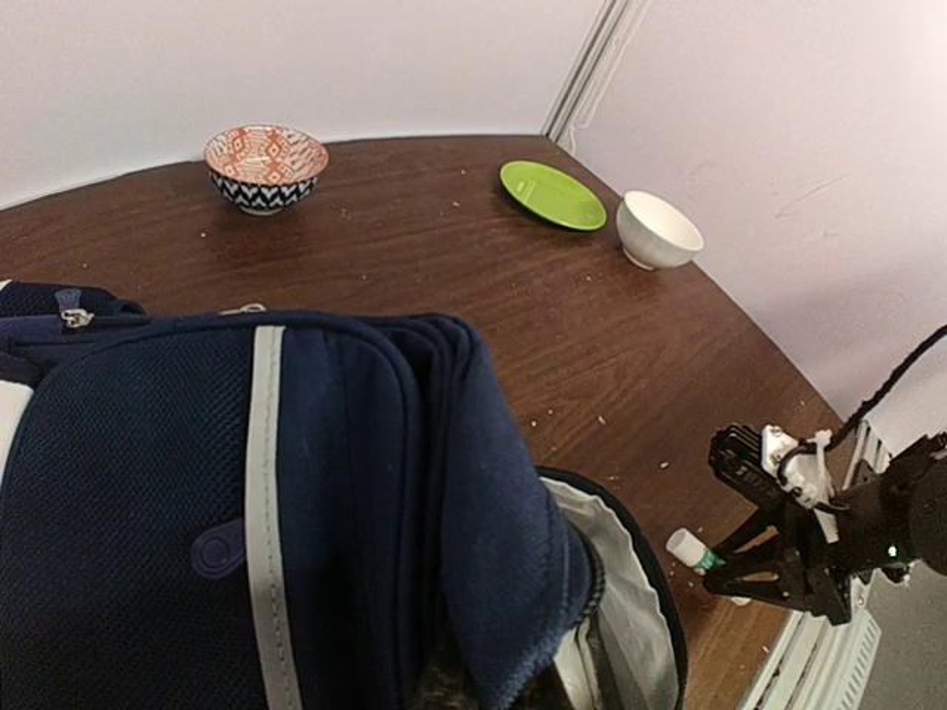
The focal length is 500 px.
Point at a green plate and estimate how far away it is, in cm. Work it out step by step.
Position in the image: (537, 185)
Edges: (502, 170), (606, 221)
Apparent size = √((606 − 502)² + (221 − 170)²) = 116 px
Real size ≈ 15.3 cm
Depth = focal length × real size ÷ apparent size = 500 × 15.3 ÷ 116 = 65.9 cm
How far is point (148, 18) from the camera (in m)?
0.311
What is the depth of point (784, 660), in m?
0.313
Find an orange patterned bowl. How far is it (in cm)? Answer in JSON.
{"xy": [264, 166], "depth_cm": 44.4}
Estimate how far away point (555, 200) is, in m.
0.636
